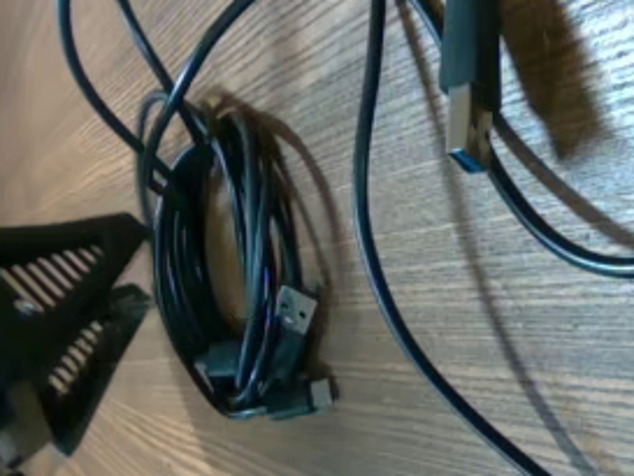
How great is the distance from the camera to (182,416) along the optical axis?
352 millimetres

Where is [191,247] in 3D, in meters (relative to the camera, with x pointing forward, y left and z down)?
(0.287, 0.046, 0.004)

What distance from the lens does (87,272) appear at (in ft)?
0.94

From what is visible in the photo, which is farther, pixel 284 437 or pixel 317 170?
pixel 284 437

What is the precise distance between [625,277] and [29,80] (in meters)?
0.48

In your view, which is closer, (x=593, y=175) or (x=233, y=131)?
(x=593, y=175)

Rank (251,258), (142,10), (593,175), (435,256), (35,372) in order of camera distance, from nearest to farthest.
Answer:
(593,175) < (435,256) < (251,258) < (35,372) < (142,10)

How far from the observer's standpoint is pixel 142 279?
367mm

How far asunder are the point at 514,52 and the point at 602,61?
2.1cm

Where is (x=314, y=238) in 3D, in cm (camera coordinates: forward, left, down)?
(22.3, 0.0, 0.0)

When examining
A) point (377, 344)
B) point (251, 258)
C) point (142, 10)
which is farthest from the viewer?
point (142, 10)

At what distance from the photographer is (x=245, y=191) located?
237 mm

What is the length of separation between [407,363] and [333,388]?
4.2cm

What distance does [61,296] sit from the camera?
0.903 ft

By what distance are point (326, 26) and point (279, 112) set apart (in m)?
0.04

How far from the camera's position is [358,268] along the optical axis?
0.673 ft

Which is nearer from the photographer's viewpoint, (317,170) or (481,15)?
(481,15)

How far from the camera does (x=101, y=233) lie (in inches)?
11.79

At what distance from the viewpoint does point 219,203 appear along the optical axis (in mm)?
275

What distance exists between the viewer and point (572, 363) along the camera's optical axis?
14.4 cm

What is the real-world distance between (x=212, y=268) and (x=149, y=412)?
0.14m

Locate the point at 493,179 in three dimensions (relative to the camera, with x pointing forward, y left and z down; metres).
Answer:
(0.150, -0.036, -0.012)

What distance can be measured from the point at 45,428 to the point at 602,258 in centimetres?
22.7
